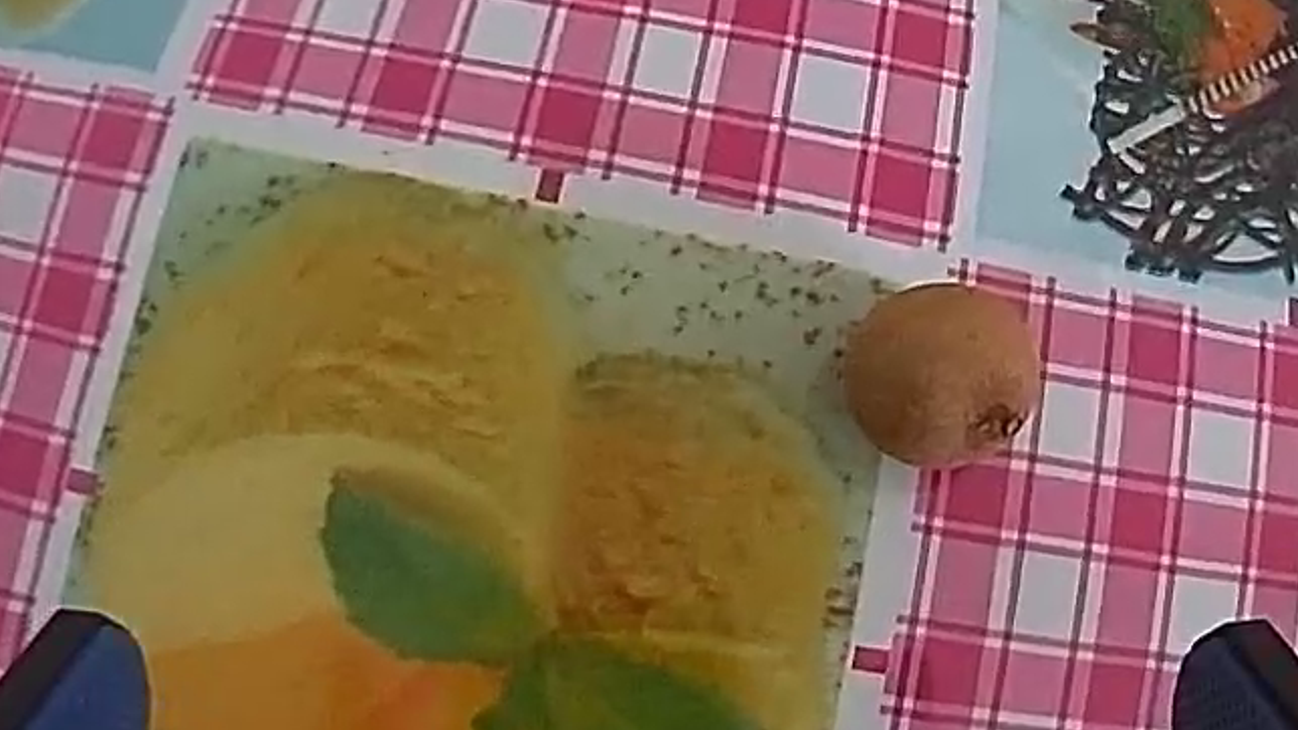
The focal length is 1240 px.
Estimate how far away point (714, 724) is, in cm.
16.3
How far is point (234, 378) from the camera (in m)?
0.175
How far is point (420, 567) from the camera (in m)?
0.168
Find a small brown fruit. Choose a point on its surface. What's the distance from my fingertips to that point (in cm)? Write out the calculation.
Where the fingertips would meet: pixel (648, 581), depth ≈ 13.1 cm
Small brown fruit: pixel (948, 363), depth ≈ 15.7 cm
Forward = object depth − fingertip depth = 15.7 − 13.1 = 2.6 cm
Right of the fingertips ≈ 3.9 cm
Down from the fingertips ≈ -2.1 cm
Straight-line distance = √(forward² + right² + down²) = √(2.6² + 3.9² + (-2.1)²) = 5.1 cm
